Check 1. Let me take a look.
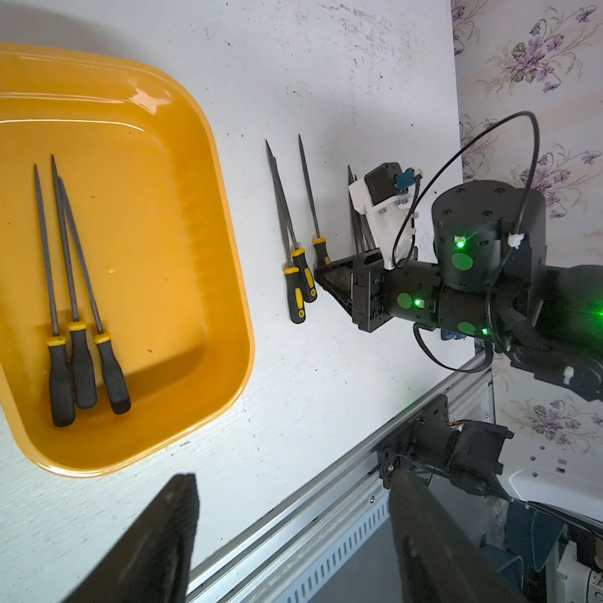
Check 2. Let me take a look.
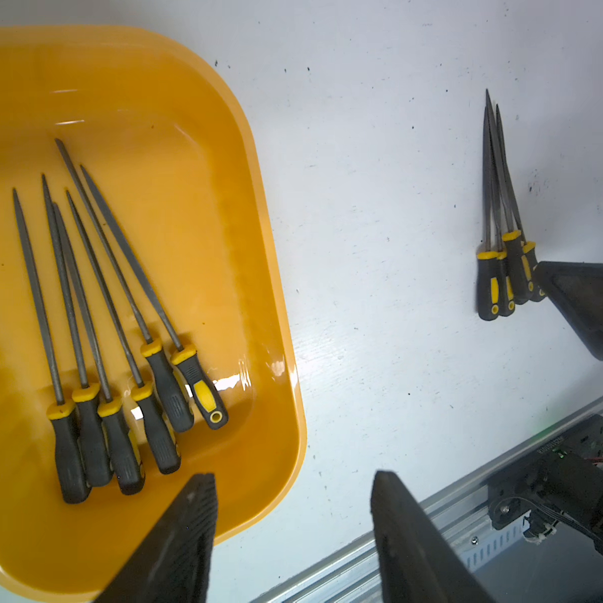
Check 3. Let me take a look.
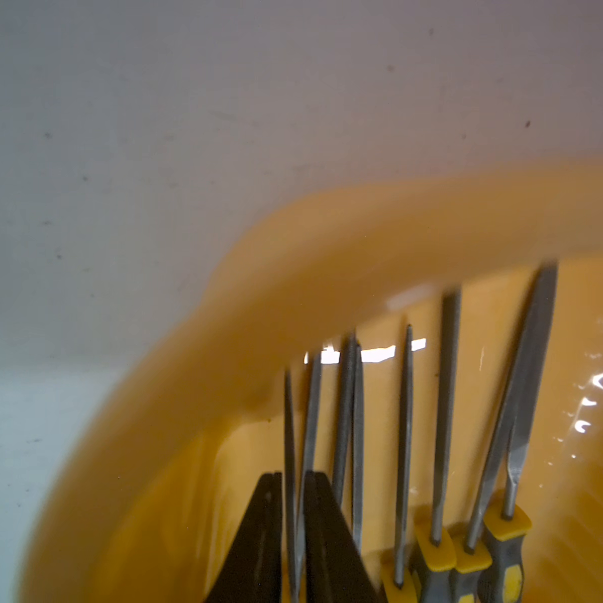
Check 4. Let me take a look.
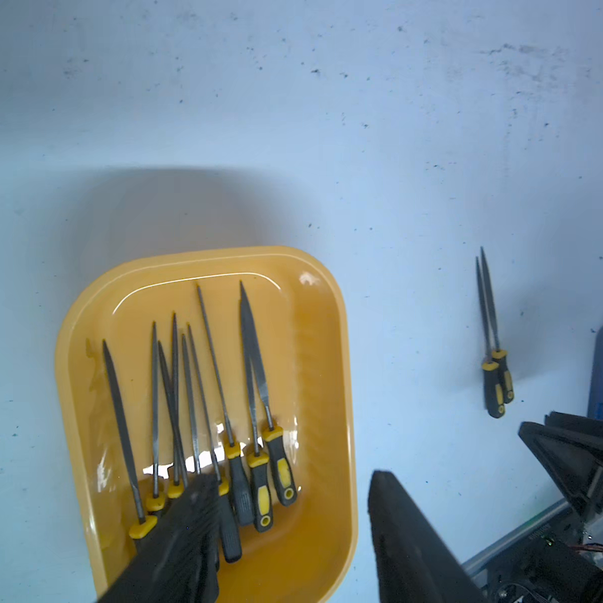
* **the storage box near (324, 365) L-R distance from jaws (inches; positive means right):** +0.8
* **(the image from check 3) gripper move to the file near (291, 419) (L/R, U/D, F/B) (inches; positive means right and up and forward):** -0.1, +0.2, +0.8
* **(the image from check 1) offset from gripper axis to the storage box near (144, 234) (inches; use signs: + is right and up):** -5.2, +0.1
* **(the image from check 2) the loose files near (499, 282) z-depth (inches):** 12.6
